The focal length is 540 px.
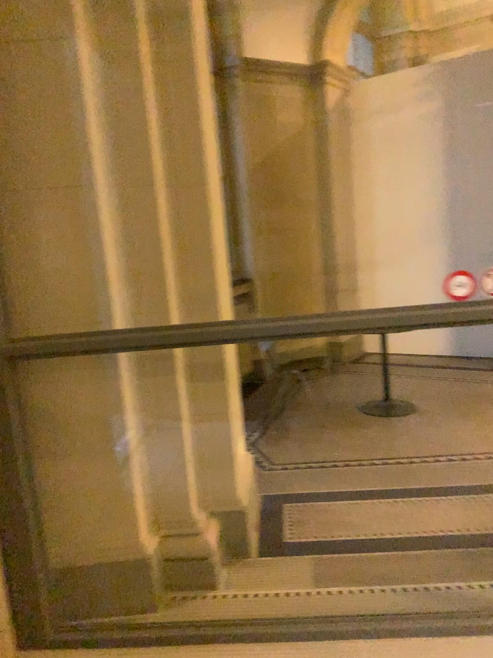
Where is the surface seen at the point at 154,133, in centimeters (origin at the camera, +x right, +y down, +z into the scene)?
(-37, -77, 223)

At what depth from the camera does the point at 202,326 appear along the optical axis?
6.03 feet

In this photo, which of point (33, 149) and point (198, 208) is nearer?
point (33, 149)

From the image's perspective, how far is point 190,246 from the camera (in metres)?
2.39

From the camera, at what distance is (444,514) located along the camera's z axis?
2.69 meters

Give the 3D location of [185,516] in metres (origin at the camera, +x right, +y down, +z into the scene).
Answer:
(-0.27, 0.88, 2.45)

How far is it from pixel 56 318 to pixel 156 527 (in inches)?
39.4

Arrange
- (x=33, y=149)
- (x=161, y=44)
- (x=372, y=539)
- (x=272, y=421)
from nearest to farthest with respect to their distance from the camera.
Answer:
(x=33, y=149), (x=161, y=44), (x=372, y=539), (x=272, y=421)

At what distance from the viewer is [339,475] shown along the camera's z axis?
3225 mm

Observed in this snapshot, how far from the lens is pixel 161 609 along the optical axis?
213 cm

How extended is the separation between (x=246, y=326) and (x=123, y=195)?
2.64ft

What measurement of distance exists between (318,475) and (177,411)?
1258 mm

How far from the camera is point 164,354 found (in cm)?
230

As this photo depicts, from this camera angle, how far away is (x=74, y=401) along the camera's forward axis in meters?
2.12

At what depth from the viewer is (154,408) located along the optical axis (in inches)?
91.2

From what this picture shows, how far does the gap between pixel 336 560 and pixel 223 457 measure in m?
0.68

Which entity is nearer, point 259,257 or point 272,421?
point 259,257

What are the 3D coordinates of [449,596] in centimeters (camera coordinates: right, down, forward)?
(79, 106, 210)

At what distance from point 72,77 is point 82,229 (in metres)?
0.54

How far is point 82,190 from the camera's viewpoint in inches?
79.1

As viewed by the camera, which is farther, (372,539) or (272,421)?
(272,421)

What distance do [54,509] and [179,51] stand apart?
6.39 feet

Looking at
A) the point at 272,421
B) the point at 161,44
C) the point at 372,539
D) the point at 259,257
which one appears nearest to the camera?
the point at 259,257
